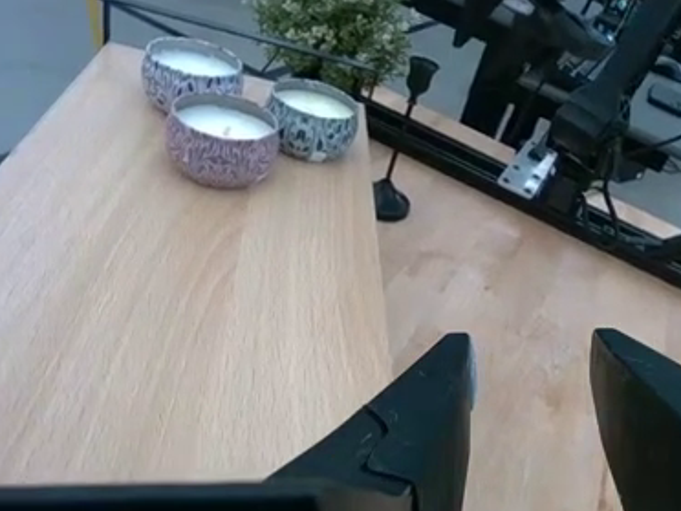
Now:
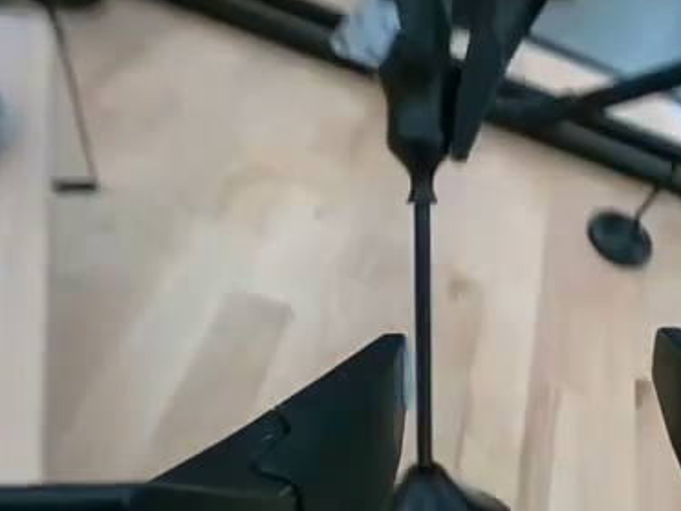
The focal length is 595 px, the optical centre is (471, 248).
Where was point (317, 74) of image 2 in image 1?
[482, 202]
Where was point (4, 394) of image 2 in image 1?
[360, 268]
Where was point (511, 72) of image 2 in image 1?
[629, 221]
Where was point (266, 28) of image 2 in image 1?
[448, 166]
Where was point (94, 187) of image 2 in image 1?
hidden
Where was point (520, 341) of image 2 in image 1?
hidden
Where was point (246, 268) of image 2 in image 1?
[433, 311]
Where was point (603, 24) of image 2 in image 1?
hidden
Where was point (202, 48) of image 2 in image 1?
[402, 172]
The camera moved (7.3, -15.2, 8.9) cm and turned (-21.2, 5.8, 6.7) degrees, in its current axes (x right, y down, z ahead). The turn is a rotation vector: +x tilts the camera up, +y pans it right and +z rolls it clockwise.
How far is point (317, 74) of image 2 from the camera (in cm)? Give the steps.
Match in image 1: (482, 202)
Lens distortion: small
Corrected for the turn = (482, 202) rotated by (21.2, -5.8, -6.7) degrees = (399, -35)
Shift in y = -35 - 74 = -109 px
Pixels from centre = -35 - 248 = -283 px
Depth = (focal length * move down - pixels from centre * move ahead) / shift = (595 * (-15.2) - (-283) * 8.9) / (-109) = (-9044 - (-2518.7)) / (-109) = -6525.3 / (-109) = 59.9 cm
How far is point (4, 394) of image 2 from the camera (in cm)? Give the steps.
Match in image 1: (360, 268)
Lens distortion: too large to triangulate
Estimated depth ≈ 21.6 cm
